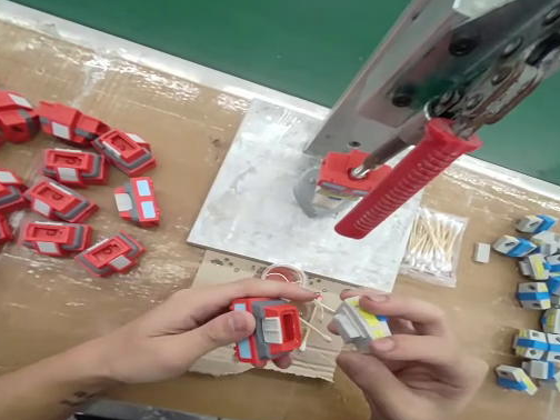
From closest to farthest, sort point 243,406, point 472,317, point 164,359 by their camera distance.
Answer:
point 164,359 < point 243,406 < point 472,317

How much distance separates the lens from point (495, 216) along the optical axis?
1.334 feet

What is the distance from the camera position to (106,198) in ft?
1.022

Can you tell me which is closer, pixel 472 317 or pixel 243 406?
pixel 243 406

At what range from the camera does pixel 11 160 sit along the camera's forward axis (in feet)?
0.994

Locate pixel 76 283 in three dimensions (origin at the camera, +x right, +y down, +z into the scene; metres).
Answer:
(-0.172, 0.081, 0.275)

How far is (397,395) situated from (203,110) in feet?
1.143

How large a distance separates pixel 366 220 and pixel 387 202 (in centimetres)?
1.8

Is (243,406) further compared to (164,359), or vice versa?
(243,406)

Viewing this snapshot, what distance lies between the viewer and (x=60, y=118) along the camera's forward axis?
0.291 meters

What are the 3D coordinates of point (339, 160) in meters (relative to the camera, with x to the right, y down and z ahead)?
(0.042, -0.043, 0.263)

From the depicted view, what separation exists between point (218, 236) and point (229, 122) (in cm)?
15.5

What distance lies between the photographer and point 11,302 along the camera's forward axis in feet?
0.841

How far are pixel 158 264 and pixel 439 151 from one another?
0.787ft

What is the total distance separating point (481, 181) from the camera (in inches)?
16.60

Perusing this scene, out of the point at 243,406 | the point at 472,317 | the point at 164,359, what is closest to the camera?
the point at 164,359

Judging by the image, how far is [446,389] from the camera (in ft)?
0.563

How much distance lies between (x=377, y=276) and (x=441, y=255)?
0.260 ft

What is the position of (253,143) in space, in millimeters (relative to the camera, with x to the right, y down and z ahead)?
(-26, -78, 348)

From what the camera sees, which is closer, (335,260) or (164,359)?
(164,359)

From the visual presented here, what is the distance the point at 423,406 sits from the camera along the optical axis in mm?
168

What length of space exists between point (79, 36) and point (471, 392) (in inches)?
19.03

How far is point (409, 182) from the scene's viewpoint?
0.172 metres
